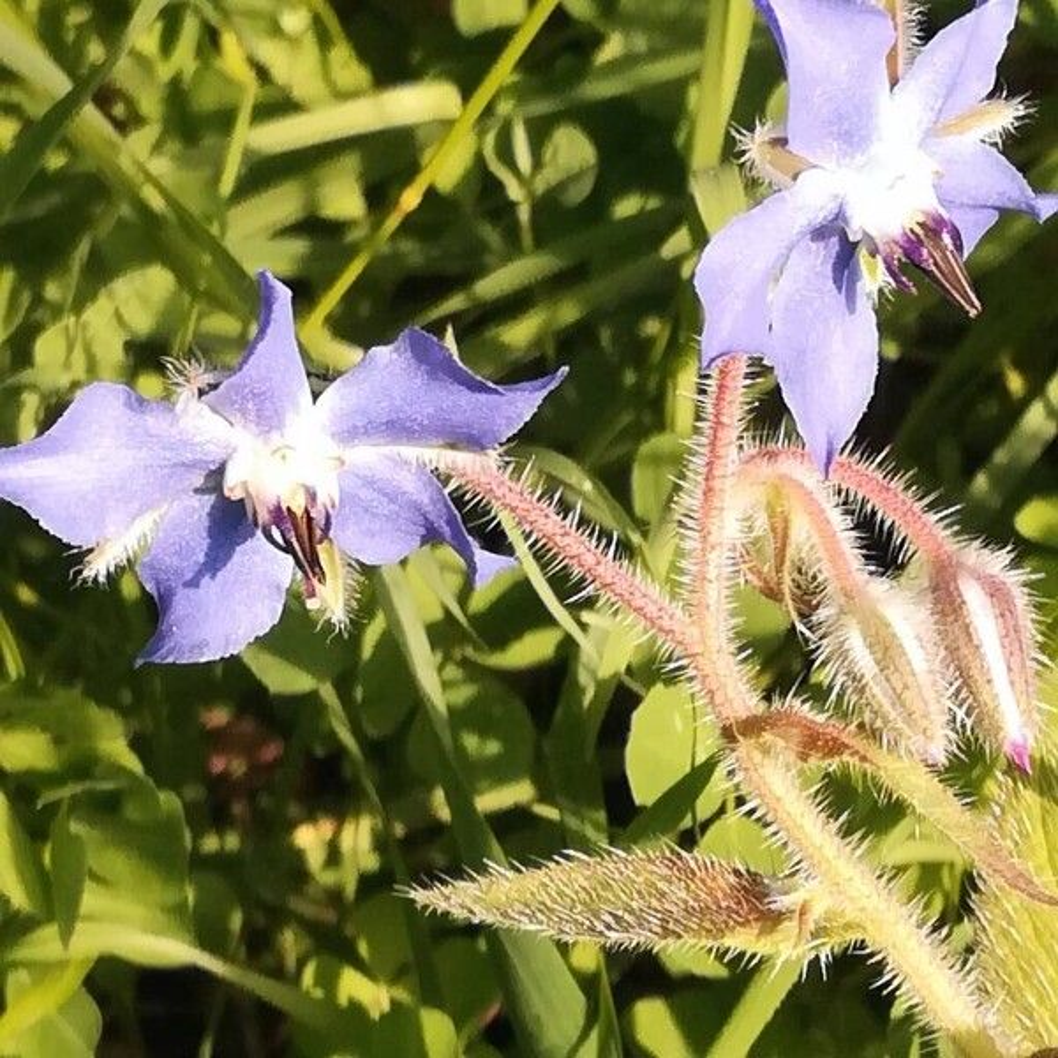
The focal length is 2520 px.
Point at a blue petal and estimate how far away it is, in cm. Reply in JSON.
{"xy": [425, 399], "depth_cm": 13.2}
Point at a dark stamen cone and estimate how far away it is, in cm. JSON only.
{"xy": [942, 260], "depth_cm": 13.4}
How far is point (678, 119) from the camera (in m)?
0.172
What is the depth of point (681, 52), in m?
0.168
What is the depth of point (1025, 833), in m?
0.152
